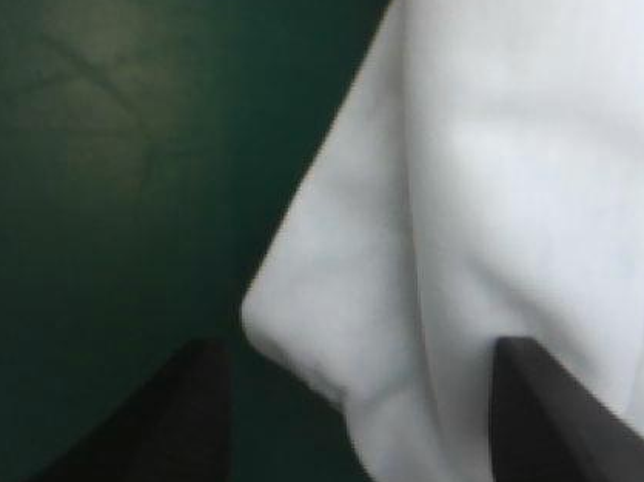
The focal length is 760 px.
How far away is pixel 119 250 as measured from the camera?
15.0 centimetres

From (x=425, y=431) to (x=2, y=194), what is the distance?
9.1 centimetres

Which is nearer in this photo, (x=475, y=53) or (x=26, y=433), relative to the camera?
(x=475, y=53)

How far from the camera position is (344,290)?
0.136 meters

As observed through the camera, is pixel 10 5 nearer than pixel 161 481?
No

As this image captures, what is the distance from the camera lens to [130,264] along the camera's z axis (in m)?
0.151

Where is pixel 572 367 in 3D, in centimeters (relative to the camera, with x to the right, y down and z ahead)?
(3.9, 2.0, 11.9)

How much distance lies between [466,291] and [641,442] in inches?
1.43

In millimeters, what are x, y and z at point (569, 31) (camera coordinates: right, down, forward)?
(38, -32, 113)

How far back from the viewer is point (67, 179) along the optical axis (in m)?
0.147

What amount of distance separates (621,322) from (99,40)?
10.1 cm

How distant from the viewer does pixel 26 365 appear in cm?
16.3

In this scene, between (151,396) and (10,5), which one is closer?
(151,396)

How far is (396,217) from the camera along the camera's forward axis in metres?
0.133

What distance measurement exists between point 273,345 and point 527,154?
57 millimetres

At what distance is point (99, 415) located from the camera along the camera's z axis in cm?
16.5

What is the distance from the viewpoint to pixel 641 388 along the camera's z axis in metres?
0.131

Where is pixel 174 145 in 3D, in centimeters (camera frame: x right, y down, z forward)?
(-2.7, -1.8, 14.0)

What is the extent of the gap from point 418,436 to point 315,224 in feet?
0.137

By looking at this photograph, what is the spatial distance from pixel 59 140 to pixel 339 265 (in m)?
0.057

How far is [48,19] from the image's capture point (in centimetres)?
13.5
